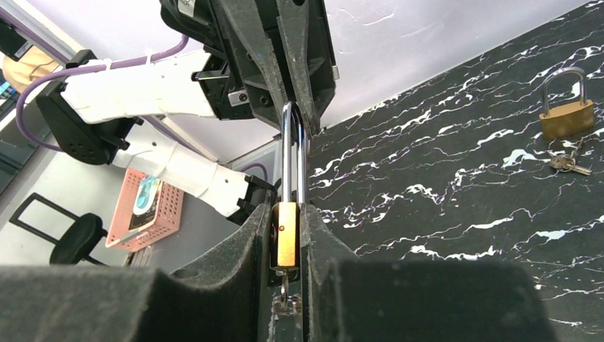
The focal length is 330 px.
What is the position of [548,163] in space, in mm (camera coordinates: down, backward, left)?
(-10, -445, -334)

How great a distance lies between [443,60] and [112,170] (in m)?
2.550

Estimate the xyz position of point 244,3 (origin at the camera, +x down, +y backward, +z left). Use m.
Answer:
(-0.093, -0.184, 0.032)

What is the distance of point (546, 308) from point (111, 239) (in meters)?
0.963

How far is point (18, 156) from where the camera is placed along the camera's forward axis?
2.032m

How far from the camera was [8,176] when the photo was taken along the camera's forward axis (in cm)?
195.1

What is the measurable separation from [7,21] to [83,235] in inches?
53.99

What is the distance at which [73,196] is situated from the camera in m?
2.225

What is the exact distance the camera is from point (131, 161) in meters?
0.468

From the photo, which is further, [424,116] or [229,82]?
[424,116]

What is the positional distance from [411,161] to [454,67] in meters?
0.228

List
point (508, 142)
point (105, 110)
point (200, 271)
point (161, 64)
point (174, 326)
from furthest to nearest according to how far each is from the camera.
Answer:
point (508, 142) → point (105, 110) → point (161, 64) → point (200, 271) → point (174, 326)

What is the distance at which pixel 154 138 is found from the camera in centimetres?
48.1

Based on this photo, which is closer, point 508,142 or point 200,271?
point 200,271

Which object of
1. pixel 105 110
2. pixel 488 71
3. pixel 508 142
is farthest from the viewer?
pixel 488 71

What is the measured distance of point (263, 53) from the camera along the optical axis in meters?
0.176

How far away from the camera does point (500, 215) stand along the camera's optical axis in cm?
44.1

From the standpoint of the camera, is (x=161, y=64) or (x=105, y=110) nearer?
(x=161, y=64)

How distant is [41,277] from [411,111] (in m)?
0.673

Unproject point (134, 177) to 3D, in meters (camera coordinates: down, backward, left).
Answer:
(0.021, -1.055, 0.533)

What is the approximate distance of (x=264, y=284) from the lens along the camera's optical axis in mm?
104

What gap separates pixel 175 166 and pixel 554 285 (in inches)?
19.76

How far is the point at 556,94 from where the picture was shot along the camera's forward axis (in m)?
0.494
